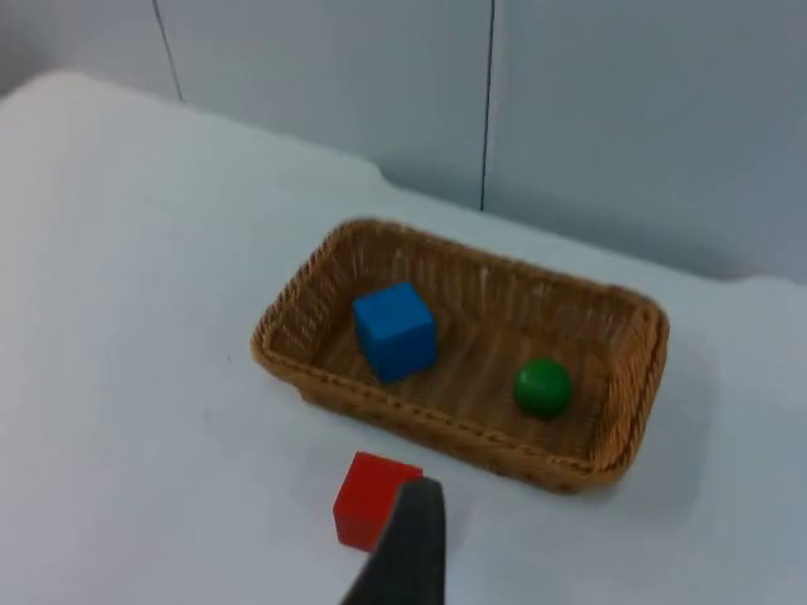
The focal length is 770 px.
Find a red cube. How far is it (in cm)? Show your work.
Pixel: (366, 501)
Edge pixels: (353, 546), (390, 461)
Size in pixels = √((390 - 353)² + (546 - 461)²) = 93 px
Actual size ≈ 6.4 cm
Depth = focal length · actual size / size in pixels = 770 · 6.4 / 93 = 53.0 cm
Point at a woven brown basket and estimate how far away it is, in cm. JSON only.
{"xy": [506, 311], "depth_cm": 65.7}
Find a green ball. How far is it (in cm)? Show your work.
Pixel: (542, 391)
Edge pixels: (515, 379), (570, 395)
Size in pixels = √((570 - 515)² + (395 - 379)²) = 57 px
Actual size ≈ 4.1 cm
Depth = focal length · actual size / size in pixels = 770 · 4.1 / 57 = 55.4 cm
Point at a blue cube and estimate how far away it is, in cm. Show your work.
Pixel: (396, 330)
Edge pixels: (381, 290), (411, 372)
Size in pixels = √((411 - 381)² + (372 - 290)²) = 87 px
Actual size ≈ 7.0 cm
Depth = focal length · actual size / size in pixels = 770 · 7.0 / 87 = 62.0 cm
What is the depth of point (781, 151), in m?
0.630
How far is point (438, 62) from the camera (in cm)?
72.4
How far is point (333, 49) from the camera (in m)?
0.772
